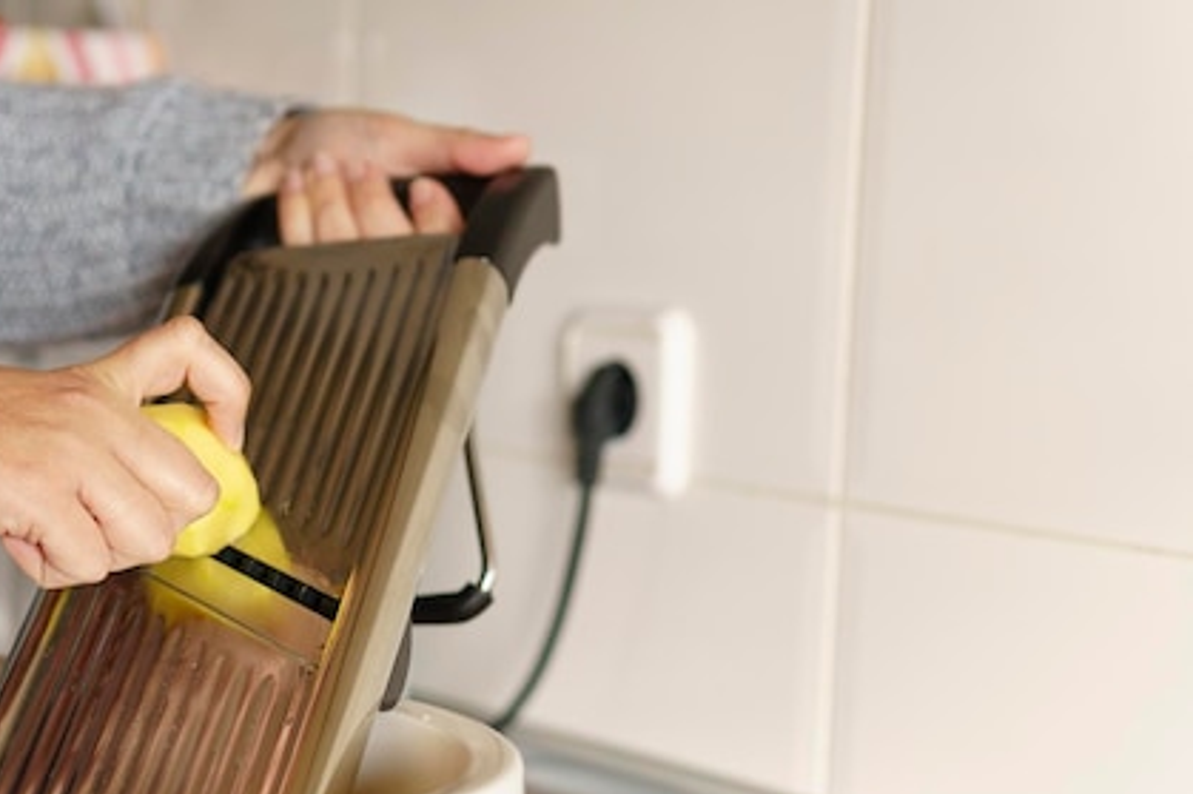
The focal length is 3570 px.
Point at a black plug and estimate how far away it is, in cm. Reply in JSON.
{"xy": [602, 416], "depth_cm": 168.4}
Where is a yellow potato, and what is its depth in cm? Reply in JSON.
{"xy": [226, 476], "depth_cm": 132.7}
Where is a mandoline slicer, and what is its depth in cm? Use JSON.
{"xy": [308, 567], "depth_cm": 134.1}
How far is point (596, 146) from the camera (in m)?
1.69
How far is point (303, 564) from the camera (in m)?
1.34
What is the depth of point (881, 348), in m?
1.55
